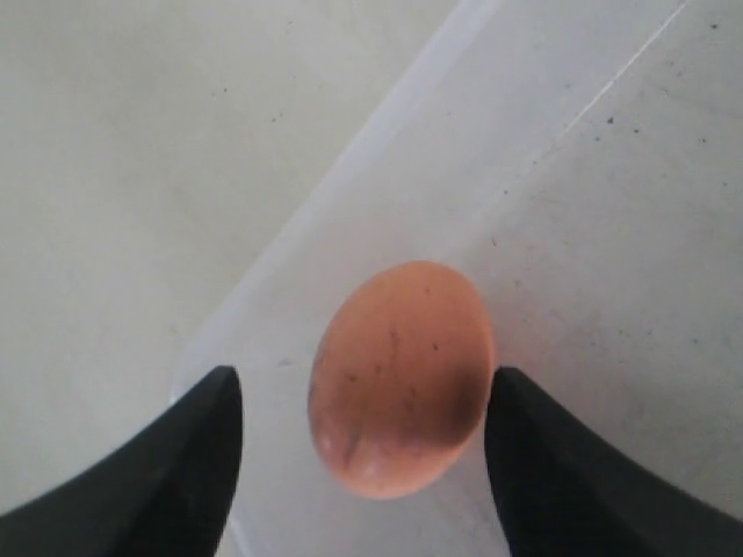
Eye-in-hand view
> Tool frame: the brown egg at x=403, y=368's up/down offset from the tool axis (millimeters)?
up 8 millimeters
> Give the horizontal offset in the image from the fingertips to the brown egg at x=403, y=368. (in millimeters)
right 8 millimeters
